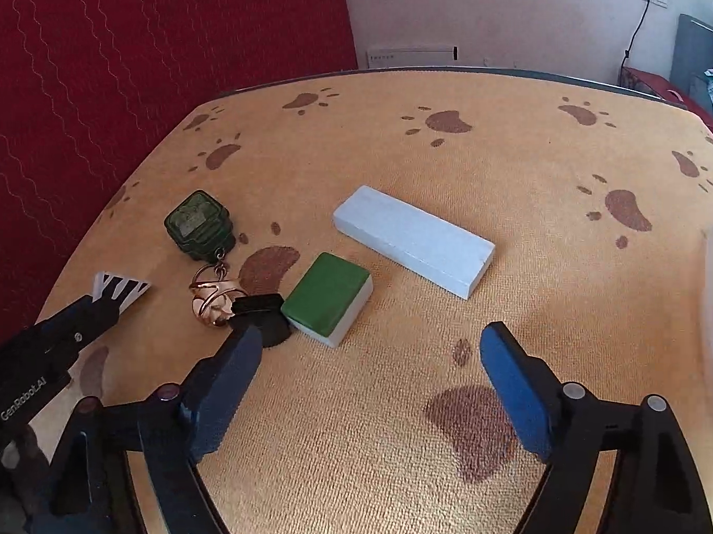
1. How wide is the long pale-grey rectangular block at [412, 241] where the fingers would close on it, in cm? No need to be exact. Tell me briefly.
3cm wide.
2. What's the z-distance of the green-topped white tile at [330, 298] from the camera, in cm? No need to be exact. Tell me briefly.
Roughly 15cm from the viewpoint.
3. need width of the green-topped white tile at [330, 298]
I need it in cm. No need to be exact. Tell me briefly.
About 3cm, judging by the image.
